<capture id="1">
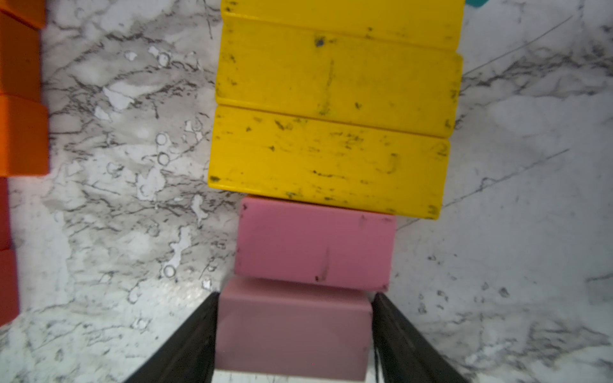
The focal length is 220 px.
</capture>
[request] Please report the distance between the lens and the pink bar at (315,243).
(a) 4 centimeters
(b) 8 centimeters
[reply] b
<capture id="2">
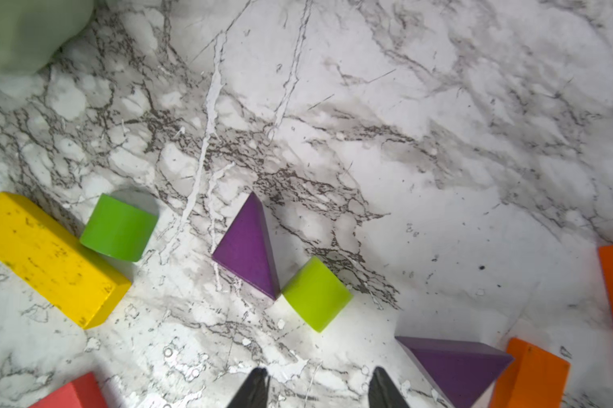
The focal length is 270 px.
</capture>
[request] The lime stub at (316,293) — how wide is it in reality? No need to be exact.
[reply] 3 centimeters.
